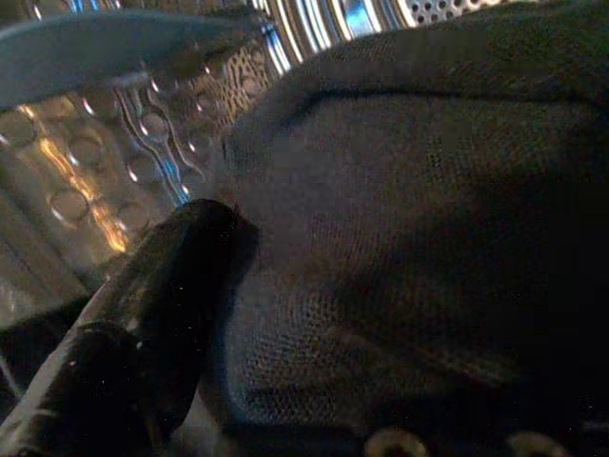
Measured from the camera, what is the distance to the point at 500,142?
63 millimetres

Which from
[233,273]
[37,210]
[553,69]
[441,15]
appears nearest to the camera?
[553,69]

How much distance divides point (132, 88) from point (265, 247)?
298 millimetres

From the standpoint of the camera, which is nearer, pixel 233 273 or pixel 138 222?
pixel 233 273

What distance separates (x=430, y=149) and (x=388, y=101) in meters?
0.015

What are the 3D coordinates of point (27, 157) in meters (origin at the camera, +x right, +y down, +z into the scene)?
(-0.186, -0.045, 0.257)

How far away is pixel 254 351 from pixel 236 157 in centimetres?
5.5

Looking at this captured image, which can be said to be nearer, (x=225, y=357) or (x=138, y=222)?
(x=225, y=357)

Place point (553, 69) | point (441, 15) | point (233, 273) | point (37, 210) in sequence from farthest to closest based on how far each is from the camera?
point (441, 15)
point (37, 210)
point (233, 273)
point (553, 69)

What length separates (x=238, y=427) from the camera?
0.177 ft

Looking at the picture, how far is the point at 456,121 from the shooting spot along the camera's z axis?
67 millimetres

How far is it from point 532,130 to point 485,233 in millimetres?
18

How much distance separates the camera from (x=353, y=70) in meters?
0.079

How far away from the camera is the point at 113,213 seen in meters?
0.288

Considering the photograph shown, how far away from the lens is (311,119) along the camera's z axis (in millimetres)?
87

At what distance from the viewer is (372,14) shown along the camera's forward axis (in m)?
0.433

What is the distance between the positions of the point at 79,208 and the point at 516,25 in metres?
0.287

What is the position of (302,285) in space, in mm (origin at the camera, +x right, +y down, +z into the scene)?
(0, 10, 65)

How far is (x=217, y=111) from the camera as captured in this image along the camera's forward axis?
389 millimetres

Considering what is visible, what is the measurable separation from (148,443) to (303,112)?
7.1 centimetres

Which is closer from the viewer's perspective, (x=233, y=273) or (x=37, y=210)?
(x=233, y=273)

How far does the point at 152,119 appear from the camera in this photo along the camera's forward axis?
1.100ft

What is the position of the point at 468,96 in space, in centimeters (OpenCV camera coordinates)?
(2.9, -2.3, 6.8)
